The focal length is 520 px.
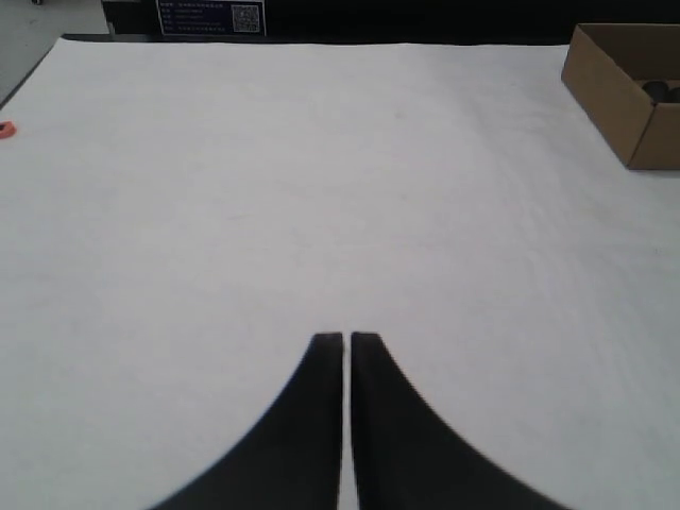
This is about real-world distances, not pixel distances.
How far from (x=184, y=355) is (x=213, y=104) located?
245 mm

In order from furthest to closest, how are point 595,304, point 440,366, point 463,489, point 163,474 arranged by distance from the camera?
point 595,304
point 440,366
point 163,474
point 463,489

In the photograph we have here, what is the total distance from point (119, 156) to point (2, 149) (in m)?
0.085

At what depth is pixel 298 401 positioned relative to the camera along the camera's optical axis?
86 millimetres

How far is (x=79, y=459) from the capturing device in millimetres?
216

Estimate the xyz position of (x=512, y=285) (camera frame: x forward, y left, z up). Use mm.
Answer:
(293, -96, -30)

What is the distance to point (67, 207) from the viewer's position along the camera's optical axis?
1.097 ft

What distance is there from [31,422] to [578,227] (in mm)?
311

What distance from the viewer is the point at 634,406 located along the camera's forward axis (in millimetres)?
239

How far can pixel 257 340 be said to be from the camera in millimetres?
262

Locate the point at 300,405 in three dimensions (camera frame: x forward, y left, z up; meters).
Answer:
(0.085, 0.007, -0.028)

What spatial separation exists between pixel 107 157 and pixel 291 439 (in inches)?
13.76

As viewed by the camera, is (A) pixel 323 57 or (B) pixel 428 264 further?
(A) pixel 323 57

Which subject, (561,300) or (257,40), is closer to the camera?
(561,300)

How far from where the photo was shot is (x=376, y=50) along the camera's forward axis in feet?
1.708

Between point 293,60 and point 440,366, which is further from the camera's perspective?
point 293,60

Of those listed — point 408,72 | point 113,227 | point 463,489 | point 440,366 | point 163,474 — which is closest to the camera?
point 463,489

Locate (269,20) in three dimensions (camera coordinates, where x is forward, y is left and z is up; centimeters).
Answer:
(51.2, 6.9, 20.5)

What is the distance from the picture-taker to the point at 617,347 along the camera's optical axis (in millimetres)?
262

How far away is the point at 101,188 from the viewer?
350 mm

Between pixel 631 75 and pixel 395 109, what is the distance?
228 mm

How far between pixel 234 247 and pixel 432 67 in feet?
0.943

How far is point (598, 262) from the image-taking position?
1.006 feet
